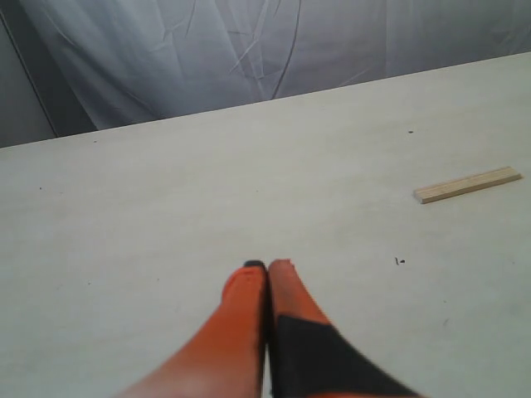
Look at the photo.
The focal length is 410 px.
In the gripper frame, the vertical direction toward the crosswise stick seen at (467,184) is down.
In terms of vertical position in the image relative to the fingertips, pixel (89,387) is further down.
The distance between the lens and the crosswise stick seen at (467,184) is 42.1 cm.
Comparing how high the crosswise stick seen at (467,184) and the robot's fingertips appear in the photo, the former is higher.
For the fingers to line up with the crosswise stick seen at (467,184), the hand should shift 20.6 cm to the right.
